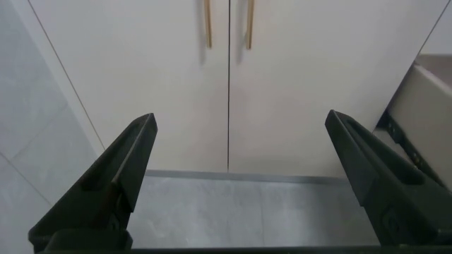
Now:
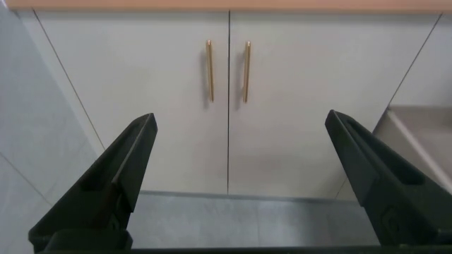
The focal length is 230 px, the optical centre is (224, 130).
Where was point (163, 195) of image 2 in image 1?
[157, 177]
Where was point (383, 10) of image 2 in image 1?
out of view
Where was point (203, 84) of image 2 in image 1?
[200, 29]
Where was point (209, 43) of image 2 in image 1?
out of view
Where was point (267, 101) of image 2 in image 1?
[274, 51]
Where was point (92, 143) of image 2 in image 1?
[74, 111]
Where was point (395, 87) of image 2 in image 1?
[427, 31]
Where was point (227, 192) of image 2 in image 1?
[227, 171]
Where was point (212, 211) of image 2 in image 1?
[210, 193]
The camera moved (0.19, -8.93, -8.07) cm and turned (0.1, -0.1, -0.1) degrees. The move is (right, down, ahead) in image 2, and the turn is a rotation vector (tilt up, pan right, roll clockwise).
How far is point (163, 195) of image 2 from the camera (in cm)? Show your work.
In image 1: (157, 177)
Lens distortion: small
With the camera's turn undone = (157, 177) rotated by (-0.1, 0.1, 0.1) degrees = (157, 177)
Shift in y = 177 - 195 = -18 px
Pixels from centre = 177 - 130 = 47 px
Depth = (focal length * move down - pixels from centre * move ahead) / shift = (230 * (-8.93) - 47 * (-8.07)) / (-18) = (-2053.9 - (-379.29)) / (-18) = -1674.61 / (-18) = 93.0 cm
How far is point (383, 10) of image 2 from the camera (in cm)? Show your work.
In image 1: out of view, so can't triangulate
Estimated depth: about 39.3 cm
